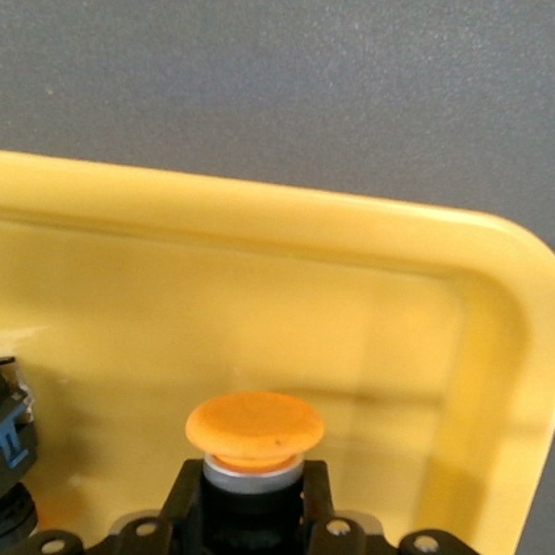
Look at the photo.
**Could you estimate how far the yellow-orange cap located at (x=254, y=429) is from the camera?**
roughly 5.5 in

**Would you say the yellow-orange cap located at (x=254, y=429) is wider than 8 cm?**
nope

